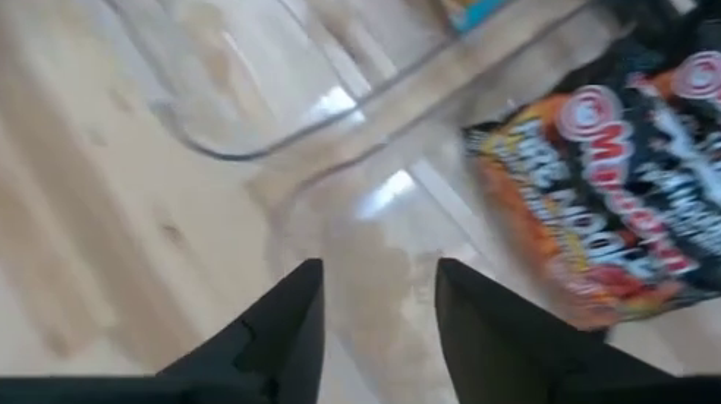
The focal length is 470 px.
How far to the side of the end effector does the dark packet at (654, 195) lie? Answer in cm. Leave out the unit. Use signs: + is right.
12.2

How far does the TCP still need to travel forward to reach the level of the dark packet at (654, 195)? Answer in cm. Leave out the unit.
9.1

